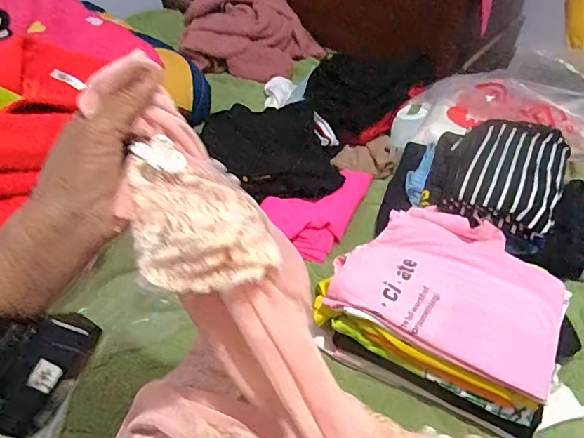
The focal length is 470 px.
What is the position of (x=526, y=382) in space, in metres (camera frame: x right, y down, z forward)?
(0.259, 0.181, 0.516)

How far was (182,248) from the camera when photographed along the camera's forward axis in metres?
0.306

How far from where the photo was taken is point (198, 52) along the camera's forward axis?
121.5 cm

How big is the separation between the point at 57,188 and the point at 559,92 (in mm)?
894

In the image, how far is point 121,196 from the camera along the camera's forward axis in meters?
0.306

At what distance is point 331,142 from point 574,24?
0.632 meters

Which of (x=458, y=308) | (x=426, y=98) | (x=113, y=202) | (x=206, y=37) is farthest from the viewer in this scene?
(x=206, y=37)

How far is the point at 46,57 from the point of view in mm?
808

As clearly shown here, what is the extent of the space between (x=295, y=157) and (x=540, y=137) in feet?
1.417

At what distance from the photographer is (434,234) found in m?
0.686

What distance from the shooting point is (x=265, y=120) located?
3.179 feet

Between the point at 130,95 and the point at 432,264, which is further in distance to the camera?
the point at 432,264

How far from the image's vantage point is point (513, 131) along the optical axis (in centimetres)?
75.0

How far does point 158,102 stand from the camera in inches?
12.92

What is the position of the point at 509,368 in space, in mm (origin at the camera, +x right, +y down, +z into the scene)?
(248, 170, 532)

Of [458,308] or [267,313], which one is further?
[458,308]

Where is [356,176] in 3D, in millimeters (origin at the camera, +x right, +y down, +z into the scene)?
(126, -83, 907)

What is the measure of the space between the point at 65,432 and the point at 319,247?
0.434 metres

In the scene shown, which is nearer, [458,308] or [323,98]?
[458,308]

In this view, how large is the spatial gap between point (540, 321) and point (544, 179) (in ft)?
0.719

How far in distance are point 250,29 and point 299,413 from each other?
1101mm

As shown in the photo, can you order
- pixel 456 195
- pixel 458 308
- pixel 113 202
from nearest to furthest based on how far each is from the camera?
pixel 113 202
pixel 458 308
pixel 456 195

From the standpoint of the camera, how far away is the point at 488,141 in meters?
0.724
